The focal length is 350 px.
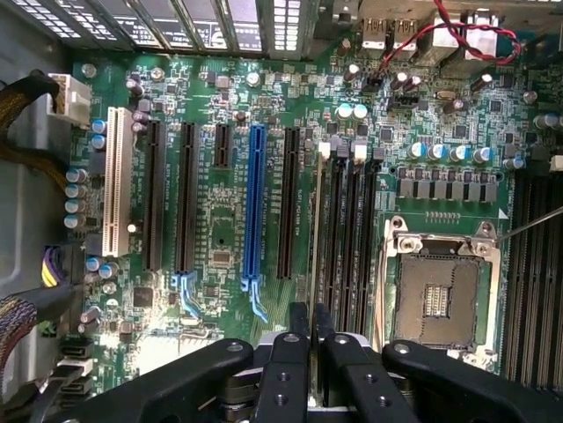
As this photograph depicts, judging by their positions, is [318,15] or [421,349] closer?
[421,349]

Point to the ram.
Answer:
(314,256)

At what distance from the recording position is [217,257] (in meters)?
0.21

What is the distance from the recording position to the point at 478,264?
0.21 meters

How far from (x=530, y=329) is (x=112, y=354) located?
0.26 m

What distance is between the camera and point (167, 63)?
0.21m

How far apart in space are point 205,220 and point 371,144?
0.367 ft

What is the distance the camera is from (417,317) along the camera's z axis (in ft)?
0.70

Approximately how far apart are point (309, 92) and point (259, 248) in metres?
0.10

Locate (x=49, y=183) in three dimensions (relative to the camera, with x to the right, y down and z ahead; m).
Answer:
(-0.135, -0.019, 0.201)

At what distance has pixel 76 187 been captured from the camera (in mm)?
201

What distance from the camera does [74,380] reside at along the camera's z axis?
206 mm

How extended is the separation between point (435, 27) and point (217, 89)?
121 millimetres

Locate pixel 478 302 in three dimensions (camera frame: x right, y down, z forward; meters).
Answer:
(0.124, 0.055, 0.216)

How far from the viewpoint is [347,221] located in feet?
0.69

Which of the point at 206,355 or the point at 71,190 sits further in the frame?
the point at 71,190

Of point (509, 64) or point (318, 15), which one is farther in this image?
point (509, 64)

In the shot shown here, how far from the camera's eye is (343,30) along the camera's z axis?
7.97 inches
